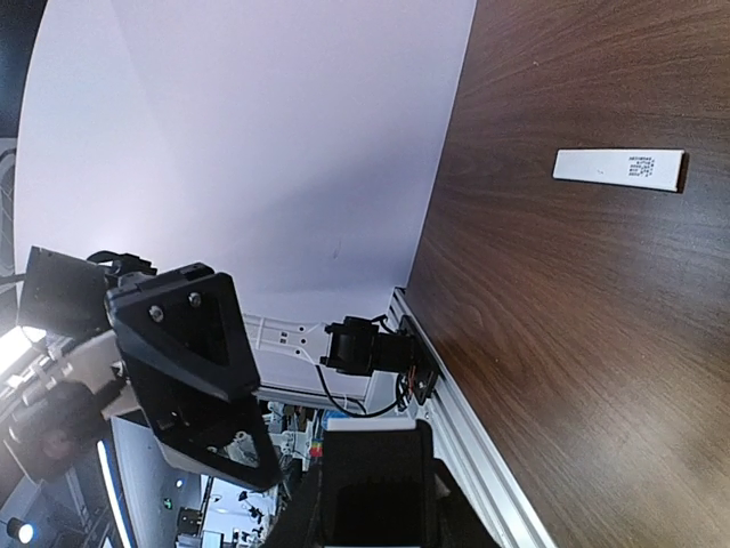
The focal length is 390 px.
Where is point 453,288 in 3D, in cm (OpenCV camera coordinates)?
(11.6, 2.3, 53.5)

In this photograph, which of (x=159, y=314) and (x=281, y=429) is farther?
(x=281, y=429)

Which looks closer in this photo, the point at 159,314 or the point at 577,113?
the point at 159,314

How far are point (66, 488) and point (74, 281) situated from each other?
465.2cm

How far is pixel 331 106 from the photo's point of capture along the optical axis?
2.253ft

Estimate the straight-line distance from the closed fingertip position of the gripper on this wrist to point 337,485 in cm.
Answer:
3.0

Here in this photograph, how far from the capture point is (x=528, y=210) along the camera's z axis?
38.1 centimetres

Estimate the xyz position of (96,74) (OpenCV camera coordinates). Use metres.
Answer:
(-0.575, -0.413, 0.596)

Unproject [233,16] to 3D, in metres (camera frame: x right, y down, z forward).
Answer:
(-0.267, -0.496, 0.607)

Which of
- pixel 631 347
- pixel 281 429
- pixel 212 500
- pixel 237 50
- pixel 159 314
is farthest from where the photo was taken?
pixel 212 500

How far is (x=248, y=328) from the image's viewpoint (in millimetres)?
546

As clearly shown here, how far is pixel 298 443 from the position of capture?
4.529ft

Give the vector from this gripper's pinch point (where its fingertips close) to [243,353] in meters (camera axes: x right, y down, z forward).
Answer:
(-0.055, -0.020, 0.064)

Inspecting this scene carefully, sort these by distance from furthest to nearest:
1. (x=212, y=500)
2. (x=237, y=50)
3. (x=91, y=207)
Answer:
(x=212, y=500) → (x=91, y=207) → (x=237, y=50)

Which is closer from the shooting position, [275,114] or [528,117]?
[528,117]

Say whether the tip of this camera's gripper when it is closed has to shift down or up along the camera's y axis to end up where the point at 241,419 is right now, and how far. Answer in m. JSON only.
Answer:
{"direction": "down", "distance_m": 0.027}

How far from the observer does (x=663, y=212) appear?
0.682 ft

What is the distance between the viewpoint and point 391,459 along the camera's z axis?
0.069 m

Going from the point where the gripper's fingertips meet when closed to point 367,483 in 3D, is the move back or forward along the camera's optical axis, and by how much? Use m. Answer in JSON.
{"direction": "back", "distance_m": 0.025}

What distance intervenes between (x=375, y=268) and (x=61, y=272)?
63.8 cm

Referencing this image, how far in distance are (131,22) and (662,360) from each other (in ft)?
3.156

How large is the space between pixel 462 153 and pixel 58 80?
862mm

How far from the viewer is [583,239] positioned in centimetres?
29.0

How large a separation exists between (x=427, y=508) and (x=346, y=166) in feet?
2.321

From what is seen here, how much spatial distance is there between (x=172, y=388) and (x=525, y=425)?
0.291m

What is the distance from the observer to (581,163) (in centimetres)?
30.1

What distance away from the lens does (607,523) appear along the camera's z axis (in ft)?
0.625
